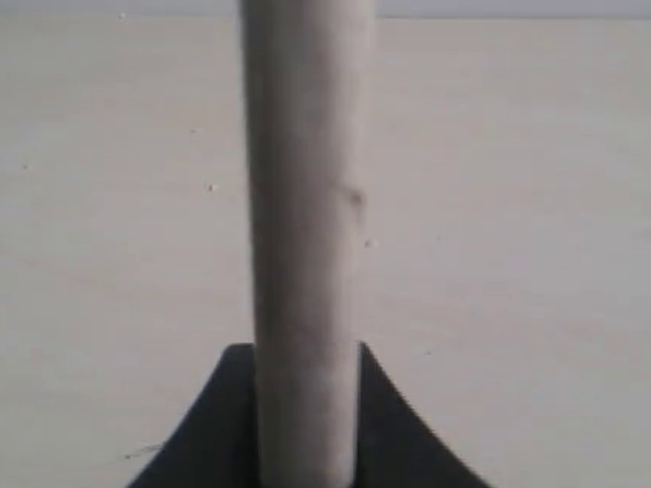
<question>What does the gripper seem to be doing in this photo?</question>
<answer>It seems to be holding a pale, rod-like object up close to the camera.</answer>
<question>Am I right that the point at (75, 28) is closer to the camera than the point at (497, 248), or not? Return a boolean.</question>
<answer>False</answer>
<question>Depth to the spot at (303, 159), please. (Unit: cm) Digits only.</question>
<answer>7</answer>
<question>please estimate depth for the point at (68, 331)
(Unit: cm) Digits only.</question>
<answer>33</answer>
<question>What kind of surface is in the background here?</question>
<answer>A pale, plain surface with small specks</answer>
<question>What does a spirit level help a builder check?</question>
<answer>Whether a surface is level or plumb</answer>
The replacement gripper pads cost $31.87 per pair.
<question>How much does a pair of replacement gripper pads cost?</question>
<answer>$31.87 per pair</answer>
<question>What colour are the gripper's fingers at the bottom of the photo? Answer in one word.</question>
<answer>Black</answer>
